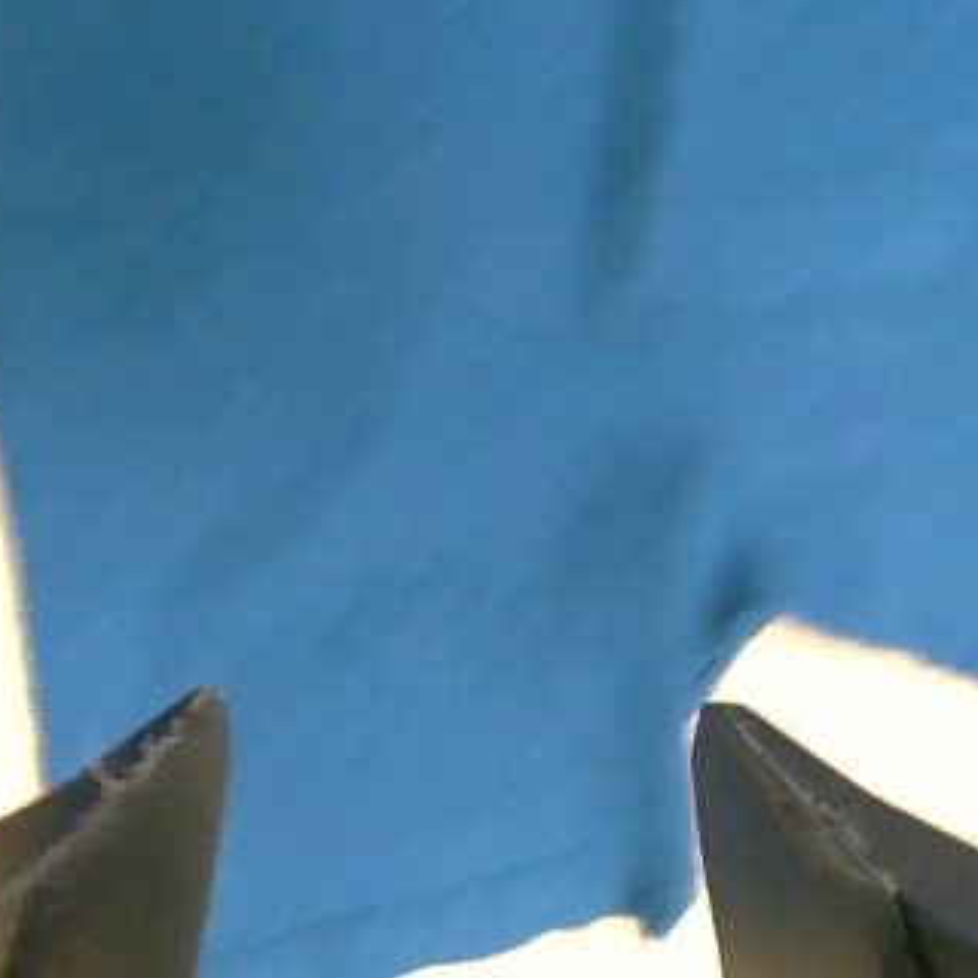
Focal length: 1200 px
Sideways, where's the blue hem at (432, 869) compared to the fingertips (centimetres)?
left by 1.1
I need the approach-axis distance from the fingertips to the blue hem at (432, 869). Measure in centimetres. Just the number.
4.8
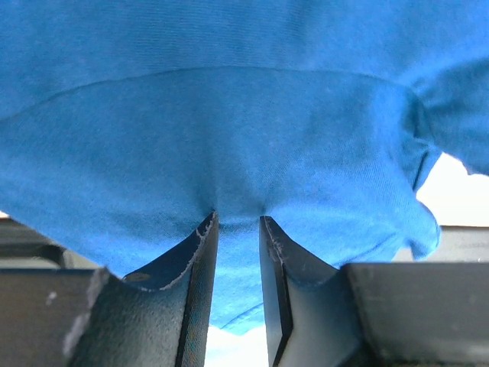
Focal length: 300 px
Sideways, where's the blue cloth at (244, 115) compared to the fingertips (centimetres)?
right by 0.3
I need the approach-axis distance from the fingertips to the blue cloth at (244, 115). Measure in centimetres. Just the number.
1.6
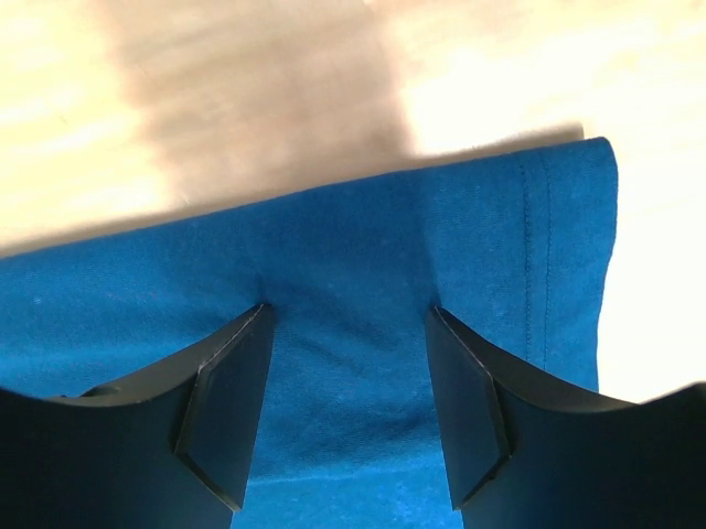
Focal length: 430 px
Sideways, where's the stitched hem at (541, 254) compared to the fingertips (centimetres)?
right by 6.3
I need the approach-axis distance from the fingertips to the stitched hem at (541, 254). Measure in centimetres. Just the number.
1.1
